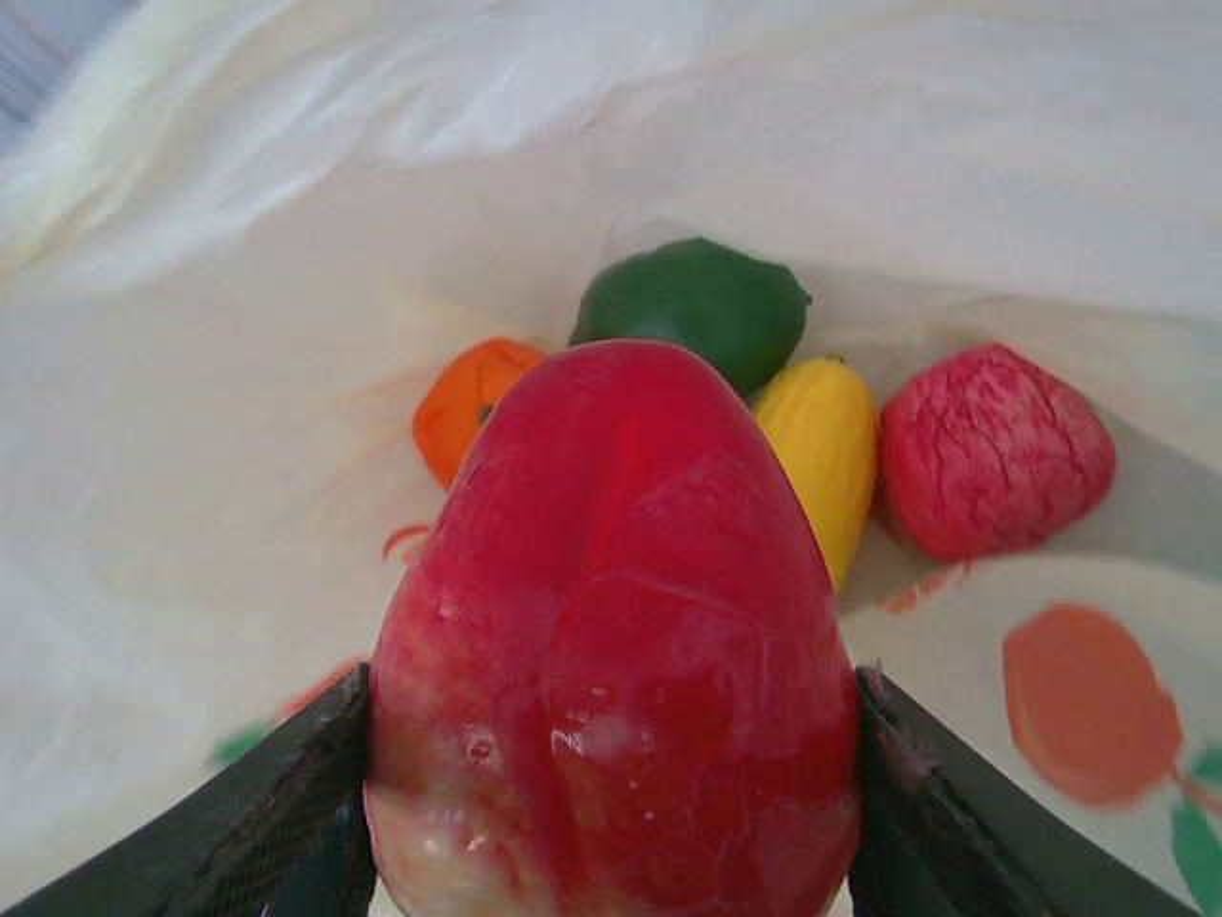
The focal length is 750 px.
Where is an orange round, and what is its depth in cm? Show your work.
Location: (472, 405)
Edges: (424, 459), (509, 341)
Span in pixels = sqrt((509 - 424)^2 + (459 - 341)^2) = 145 px
True span ≈ 5.2 cm
Distance = focal length * true span / span in pixels = 750 * 5.2 / 145 = 26.9 cm
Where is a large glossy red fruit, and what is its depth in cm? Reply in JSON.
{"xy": [611, 612], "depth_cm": 7.6}
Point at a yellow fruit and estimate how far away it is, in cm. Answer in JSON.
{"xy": [821, 453], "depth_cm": 24.4}
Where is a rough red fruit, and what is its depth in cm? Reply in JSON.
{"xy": [993, 453], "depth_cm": 21.9}
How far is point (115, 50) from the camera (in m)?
0.506
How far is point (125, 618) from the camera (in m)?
0.344
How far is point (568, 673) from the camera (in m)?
0.074
